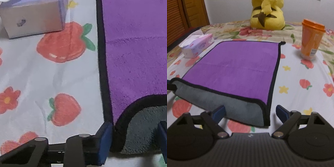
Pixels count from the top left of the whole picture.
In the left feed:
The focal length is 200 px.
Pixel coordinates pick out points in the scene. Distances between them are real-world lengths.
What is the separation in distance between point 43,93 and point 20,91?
31 millimetres

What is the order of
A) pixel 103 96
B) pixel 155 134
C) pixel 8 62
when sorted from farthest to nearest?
1. pixel 8 62
2. pixel 103 96
3. pixel 155 134

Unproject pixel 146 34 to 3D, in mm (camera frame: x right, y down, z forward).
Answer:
(83, -68, 258)

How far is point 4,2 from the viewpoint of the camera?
25.4cm

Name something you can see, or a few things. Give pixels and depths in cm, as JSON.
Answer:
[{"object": "tissue box", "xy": [37, 1], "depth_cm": 24.9}]

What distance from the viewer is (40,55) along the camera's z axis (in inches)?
10.42

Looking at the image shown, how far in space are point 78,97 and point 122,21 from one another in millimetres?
137

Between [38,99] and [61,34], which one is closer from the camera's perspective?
[38,99]

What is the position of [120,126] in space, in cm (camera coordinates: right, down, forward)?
(2.9, 3.5, 16.0)

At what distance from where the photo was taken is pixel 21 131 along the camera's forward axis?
0.20m

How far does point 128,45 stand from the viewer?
24.9 cm

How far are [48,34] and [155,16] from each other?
16.1 cm

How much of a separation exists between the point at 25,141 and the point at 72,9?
221 millimetres

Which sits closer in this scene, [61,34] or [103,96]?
[103,96]

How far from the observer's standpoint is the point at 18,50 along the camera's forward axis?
277mm

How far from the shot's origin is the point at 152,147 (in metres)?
0.16

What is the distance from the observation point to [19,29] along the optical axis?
283 mm

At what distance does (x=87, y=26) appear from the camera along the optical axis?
287 mm
